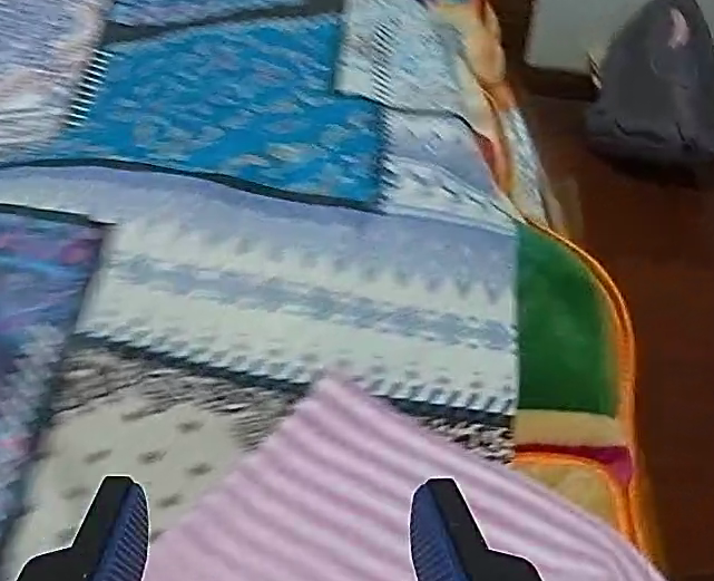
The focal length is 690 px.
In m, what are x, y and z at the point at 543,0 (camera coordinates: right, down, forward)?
(0.462, -0.697, 1.521)

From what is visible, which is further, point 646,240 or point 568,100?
point 568,100

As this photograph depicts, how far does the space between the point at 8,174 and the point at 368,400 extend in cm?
25.6

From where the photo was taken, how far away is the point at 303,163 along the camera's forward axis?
1.385 feet

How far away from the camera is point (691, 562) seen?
31.52 inches

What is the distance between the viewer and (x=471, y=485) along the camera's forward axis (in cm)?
31.6

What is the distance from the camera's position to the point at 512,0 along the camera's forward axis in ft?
2.94

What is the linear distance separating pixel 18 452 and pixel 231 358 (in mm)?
119

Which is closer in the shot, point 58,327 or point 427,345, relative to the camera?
point 58,327

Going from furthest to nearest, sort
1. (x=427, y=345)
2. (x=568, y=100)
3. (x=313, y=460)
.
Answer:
(x=568, y=100) > (x=427, y=345) > (x=313, y=460)

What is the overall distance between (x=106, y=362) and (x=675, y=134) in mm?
1345

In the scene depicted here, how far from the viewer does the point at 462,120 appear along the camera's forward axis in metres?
0.50

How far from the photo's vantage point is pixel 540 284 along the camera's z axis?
1.359 ft

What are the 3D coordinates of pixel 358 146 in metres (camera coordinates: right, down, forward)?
(0.002, -0.093, 0.439)

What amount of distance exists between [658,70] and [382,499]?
1.38m

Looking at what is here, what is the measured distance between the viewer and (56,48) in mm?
582

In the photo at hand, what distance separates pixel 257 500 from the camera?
30.0 cm

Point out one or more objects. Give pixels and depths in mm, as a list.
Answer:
- grey bag [662,81]: 1358 mm
